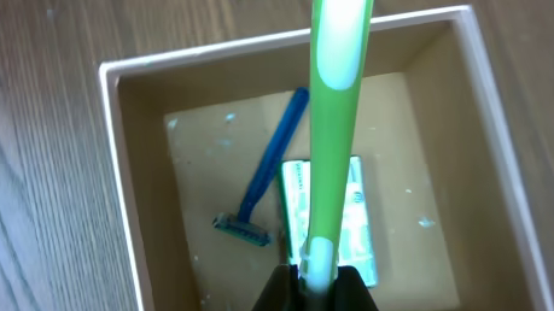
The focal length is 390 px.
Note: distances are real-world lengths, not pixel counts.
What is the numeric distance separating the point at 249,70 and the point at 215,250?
0.420ft

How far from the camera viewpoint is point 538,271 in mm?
182

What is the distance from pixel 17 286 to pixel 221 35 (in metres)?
0.219

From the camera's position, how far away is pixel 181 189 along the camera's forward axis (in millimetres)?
282

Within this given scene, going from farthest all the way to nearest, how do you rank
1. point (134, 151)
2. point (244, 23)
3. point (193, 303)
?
point (244, 23) → point (193, 303) → point (134, 151)

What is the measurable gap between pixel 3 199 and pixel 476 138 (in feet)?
1.002

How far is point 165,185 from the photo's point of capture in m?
0.254

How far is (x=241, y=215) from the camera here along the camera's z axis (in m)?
0.276

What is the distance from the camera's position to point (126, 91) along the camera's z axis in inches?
8.02

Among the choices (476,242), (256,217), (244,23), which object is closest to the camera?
(476,242)

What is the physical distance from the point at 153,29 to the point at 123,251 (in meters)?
0.160

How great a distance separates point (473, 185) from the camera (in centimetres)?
22.1

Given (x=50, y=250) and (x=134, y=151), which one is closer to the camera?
(x=134, y=151)

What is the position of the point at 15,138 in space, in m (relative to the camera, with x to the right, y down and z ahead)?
(-0.179, -0.012, 0.285)

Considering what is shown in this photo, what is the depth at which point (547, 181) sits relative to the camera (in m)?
0.289

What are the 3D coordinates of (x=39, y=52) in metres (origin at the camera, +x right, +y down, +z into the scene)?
(-0.168, -0.074, 0.292)

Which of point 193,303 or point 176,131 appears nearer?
point 193,303

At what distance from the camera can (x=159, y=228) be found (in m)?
0.216

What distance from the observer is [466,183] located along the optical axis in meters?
0.229

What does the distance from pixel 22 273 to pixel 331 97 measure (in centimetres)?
29.0

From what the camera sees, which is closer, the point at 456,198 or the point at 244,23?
the point at 456,198

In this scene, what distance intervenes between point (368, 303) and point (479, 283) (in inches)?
8.19

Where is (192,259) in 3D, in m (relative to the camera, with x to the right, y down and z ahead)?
(-0.057, 0.071, 0.276)
